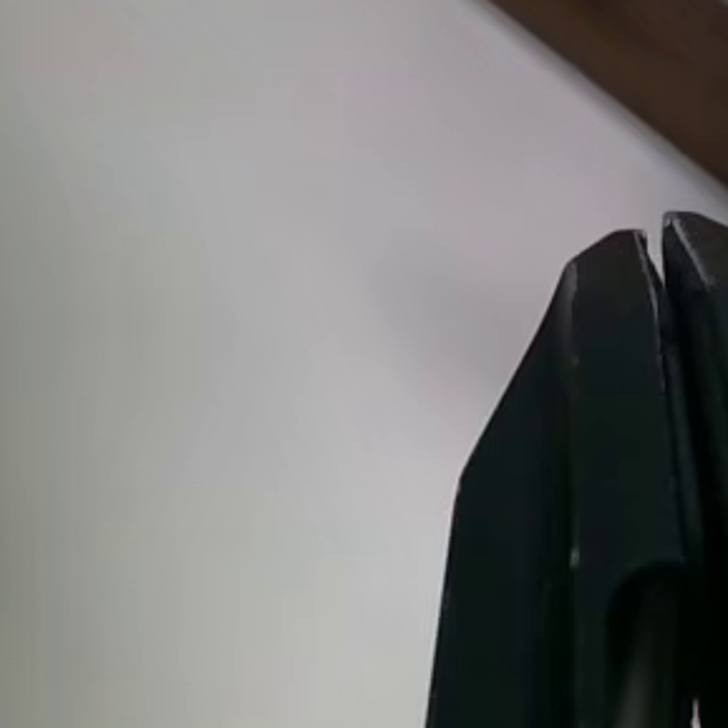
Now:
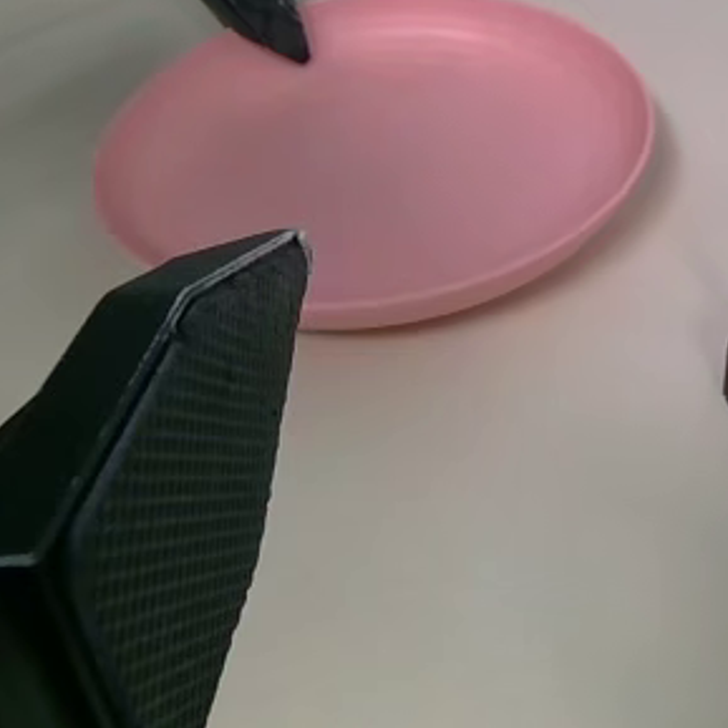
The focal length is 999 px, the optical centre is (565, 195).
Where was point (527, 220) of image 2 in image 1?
out of view
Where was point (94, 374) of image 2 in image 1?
on the gripper
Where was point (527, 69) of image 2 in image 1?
out of view
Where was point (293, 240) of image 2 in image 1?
on the gripper
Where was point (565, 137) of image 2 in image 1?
out of view
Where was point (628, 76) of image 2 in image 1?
out of view
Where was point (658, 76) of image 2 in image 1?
out of view
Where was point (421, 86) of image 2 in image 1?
out of view
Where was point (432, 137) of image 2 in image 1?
out of view
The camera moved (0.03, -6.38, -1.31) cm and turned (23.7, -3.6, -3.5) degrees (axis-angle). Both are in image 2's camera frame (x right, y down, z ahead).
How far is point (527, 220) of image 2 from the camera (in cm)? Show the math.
Same point in image 1: out of view, so can't triangulate
Depth ~ 34.2 cm
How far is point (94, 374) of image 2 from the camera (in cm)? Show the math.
Same point in image 1: it moves with the camera, so can't triangulate
Depth ~ 6.7 cm
